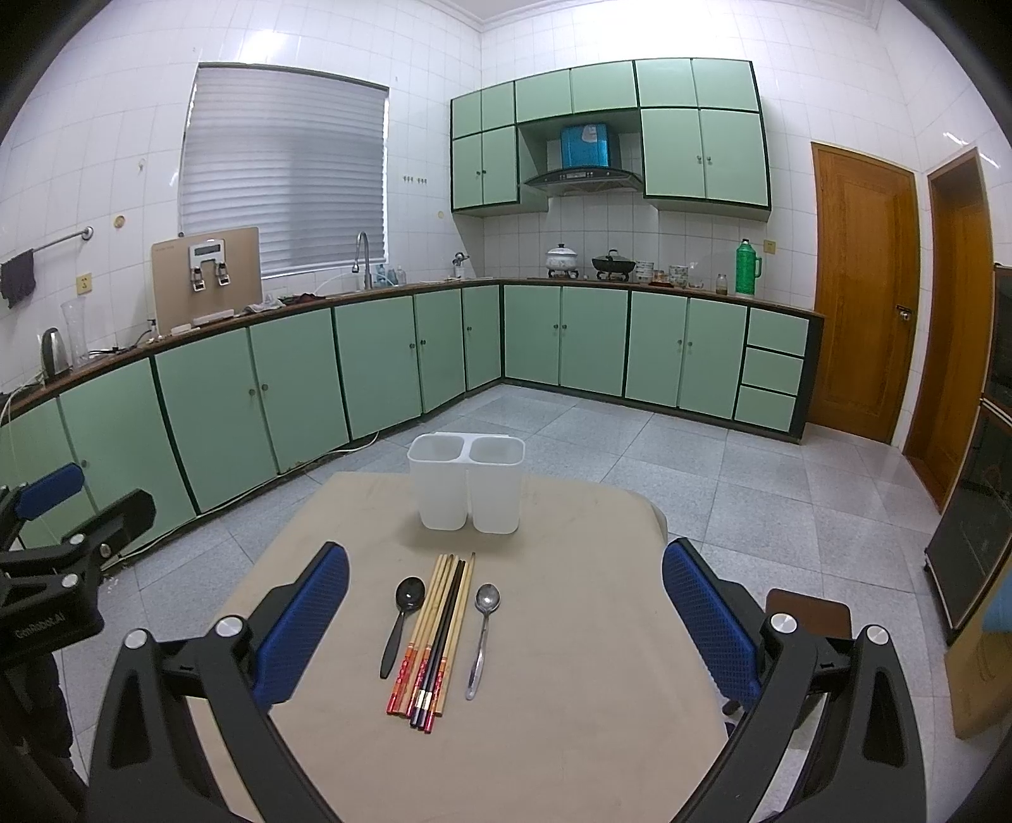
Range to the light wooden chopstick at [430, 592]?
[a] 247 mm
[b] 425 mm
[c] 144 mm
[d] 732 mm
b
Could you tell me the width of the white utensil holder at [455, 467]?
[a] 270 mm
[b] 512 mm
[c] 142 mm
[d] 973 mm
c
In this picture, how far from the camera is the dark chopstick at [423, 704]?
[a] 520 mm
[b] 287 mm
b
